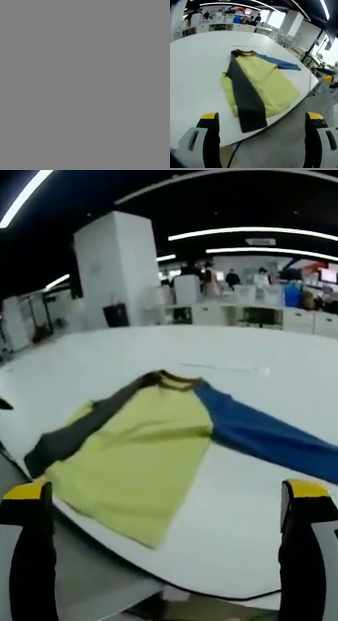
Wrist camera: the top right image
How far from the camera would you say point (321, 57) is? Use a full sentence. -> The distance from the camera to point (321, 57) is 2086 mm.
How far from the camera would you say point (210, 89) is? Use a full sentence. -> The distance from the camera to point (210, 89) is 252 mm.
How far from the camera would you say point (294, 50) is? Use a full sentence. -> The distance from the camera to point (294, 50) is 4307 mm.
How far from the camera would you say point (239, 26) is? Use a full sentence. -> The distance from the camera to point (239, 26) is 1811 mm.
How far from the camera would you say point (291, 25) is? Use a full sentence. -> The distance from the camera to point (291, 25) is 2786 mm.
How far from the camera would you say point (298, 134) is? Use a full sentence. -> The distance from the camera to point (298, 134) is 211 mm.
